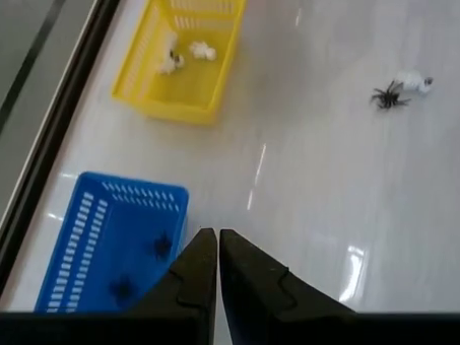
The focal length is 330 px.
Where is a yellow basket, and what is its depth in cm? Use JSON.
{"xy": [179, 16], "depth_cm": 39.9}
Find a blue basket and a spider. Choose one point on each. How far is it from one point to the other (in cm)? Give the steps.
Blue basket: at (122, 229), depth ≈ 35.1 cm
Spider: at (160, 250), depth ≈ 33.5 cm
Difference in the image plane ≈ 4.6 cm
Depth difference = 35.1 - 33.5 = 1.6 cm
Total distance = sqrt(difference in the image plane^2 + depth difference^2) = sqrt(4.6^2 + 1.6^2) = 4.9 cm
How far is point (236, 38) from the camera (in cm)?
36.3
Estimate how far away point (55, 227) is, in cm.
37.5
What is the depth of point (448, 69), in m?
0.322
